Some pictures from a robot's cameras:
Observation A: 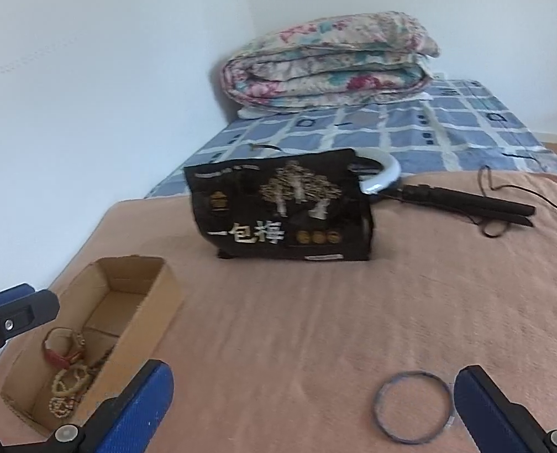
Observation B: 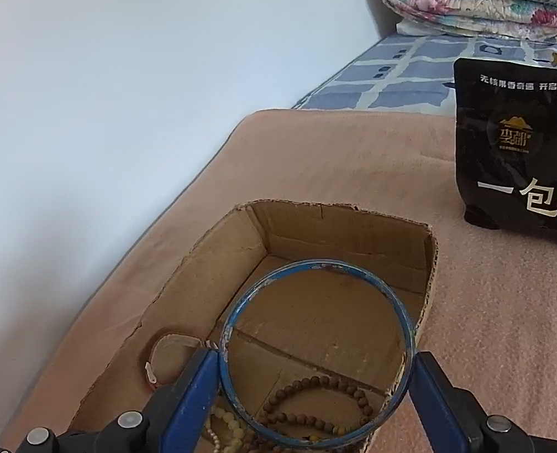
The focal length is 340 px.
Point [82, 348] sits 31.9 cm from the camera.
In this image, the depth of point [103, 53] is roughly 34.9 cm.
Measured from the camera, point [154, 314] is 23.4 cm away.
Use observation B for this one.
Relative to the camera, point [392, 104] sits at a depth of 50.6 cm.
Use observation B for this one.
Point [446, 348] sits 19.5 cm from the camera.
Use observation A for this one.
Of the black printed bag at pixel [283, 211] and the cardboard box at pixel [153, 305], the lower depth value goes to the cardboard box.
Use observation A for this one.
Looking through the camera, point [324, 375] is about 29.5 cm away.
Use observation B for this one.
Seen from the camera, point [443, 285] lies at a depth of 23.2 cm.
